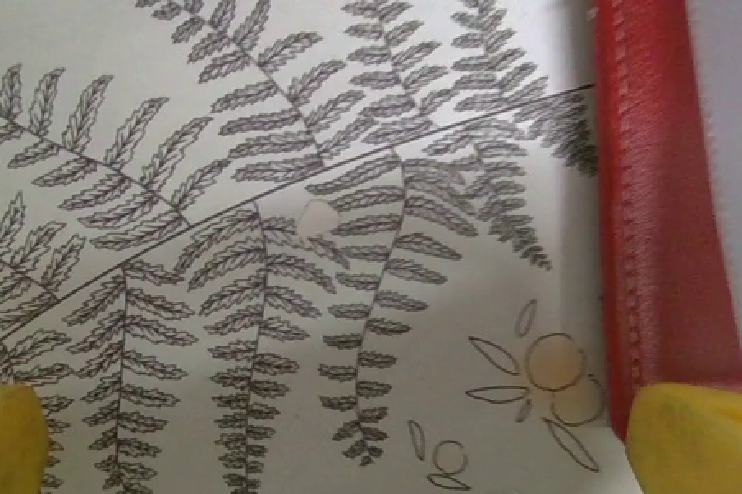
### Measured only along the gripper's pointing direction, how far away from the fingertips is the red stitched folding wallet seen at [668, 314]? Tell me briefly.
Around 19 mm to go.

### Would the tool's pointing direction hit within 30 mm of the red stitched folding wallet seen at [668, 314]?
no

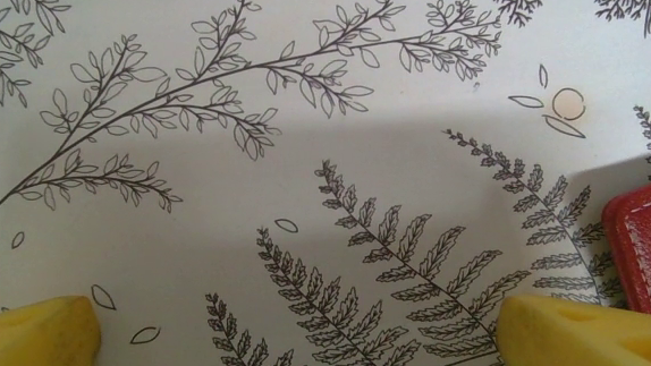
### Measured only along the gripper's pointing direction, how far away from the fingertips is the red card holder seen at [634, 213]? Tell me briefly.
Around 8 mm to go.

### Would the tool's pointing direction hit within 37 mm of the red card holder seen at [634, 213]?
no

